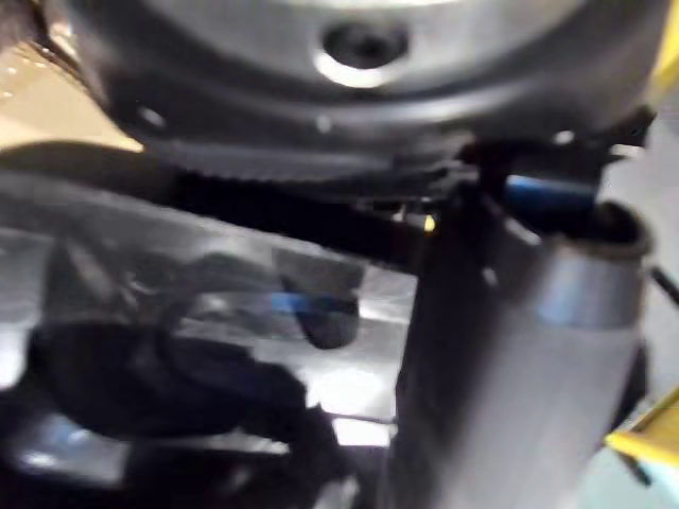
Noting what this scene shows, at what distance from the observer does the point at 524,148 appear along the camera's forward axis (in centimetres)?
5.2

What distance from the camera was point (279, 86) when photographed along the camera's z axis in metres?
0.047

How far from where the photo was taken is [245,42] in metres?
0.044

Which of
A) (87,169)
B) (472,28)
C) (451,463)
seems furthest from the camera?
(87,169)

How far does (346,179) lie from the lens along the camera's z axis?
0.060m

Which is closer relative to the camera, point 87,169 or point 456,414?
point 456,414

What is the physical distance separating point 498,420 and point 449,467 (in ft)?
0.050

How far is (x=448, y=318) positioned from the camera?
0.061 m

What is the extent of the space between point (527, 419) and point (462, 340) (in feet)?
0.052

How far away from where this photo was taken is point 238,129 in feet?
0.172

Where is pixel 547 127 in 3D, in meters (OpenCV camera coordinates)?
(0.031, -0.023, 0.051)

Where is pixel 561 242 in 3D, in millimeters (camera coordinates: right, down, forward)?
(29, -4, 44)

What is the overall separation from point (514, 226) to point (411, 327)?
36mm

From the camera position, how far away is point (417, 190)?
6.1cm

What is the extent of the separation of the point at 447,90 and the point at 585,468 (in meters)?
0.067

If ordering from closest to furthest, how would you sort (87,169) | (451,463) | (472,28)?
(472,28)
(451,463)
(87,169)

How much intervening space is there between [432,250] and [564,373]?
0.100 feet

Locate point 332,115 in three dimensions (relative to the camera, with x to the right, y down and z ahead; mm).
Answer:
(-3, -24, 49)

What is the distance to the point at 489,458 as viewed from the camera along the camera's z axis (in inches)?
2.27

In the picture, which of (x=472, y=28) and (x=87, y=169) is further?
(x=87, y=169)

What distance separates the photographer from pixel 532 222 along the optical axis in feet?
0.165

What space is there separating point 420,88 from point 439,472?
7.0 centimetres
